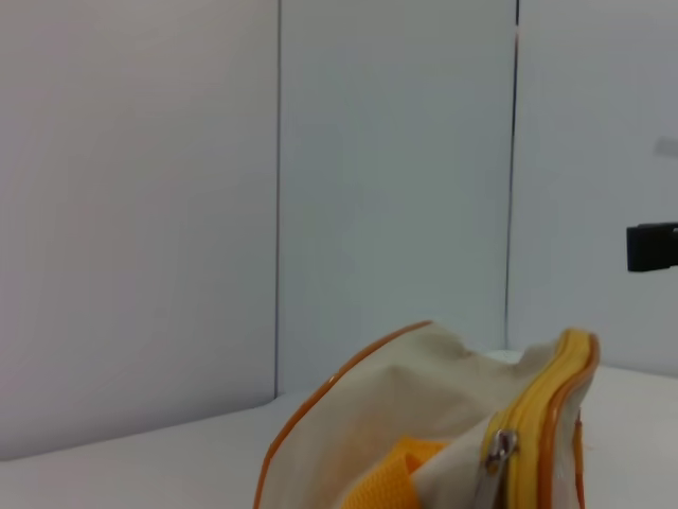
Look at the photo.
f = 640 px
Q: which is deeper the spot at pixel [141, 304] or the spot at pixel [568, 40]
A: spot at pixel [568, 40]
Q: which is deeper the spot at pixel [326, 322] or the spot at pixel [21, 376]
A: spot at pixel [326, 322]
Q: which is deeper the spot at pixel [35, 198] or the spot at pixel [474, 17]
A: spot at pixel [474, 17]
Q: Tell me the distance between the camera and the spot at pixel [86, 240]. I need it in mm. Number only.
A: 526
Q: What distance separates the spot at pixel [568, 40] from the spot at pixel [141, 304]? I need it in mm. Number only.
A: 579
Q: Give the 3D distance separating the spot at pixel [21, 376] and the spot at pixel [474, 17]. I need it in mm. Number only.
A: 615
